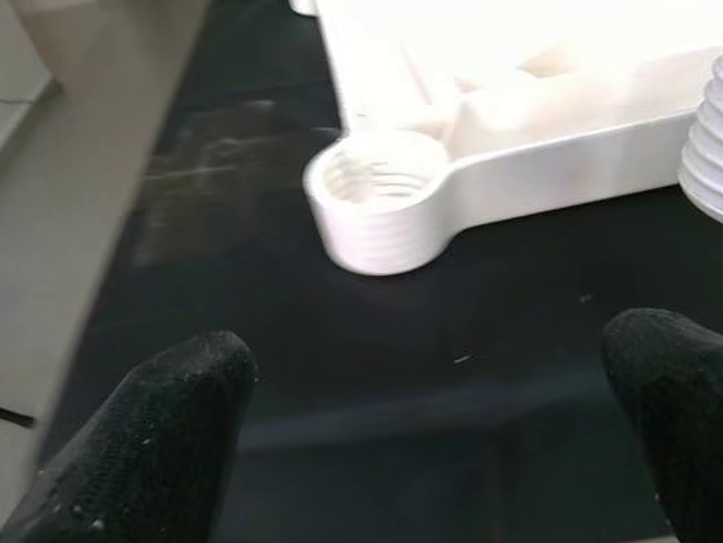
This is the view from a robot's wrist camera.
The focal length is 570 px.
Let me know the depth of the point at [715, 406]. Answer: approximately 2.6 in
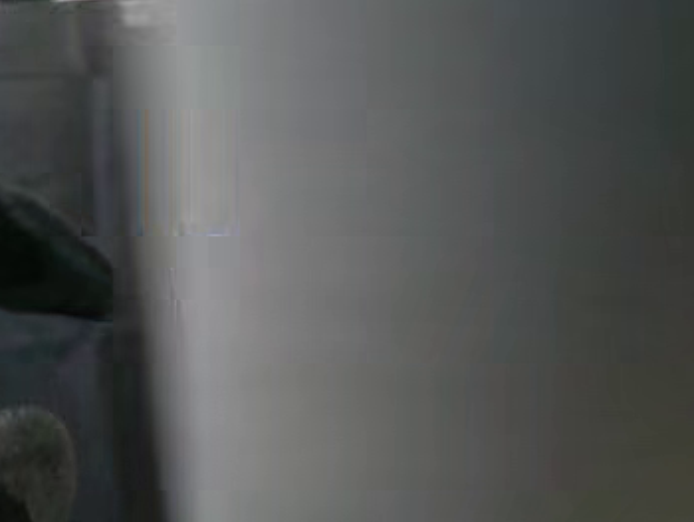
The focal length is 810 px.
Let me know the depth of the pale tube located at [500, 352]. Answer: approximately 2.0 in
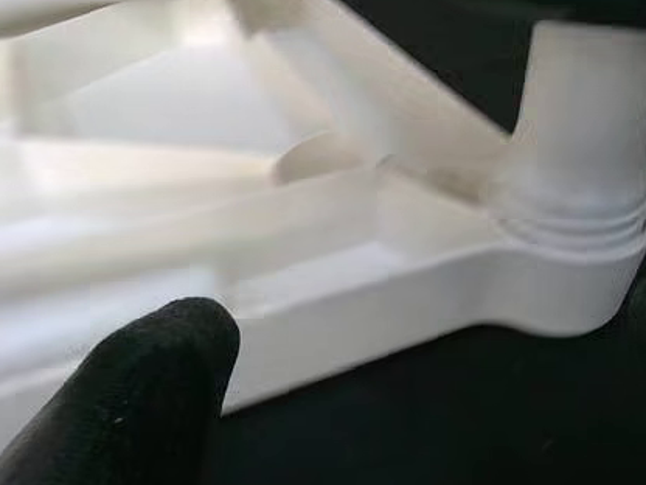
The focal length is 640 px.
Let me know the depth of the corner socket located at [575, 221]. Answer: approximately 7.1 in
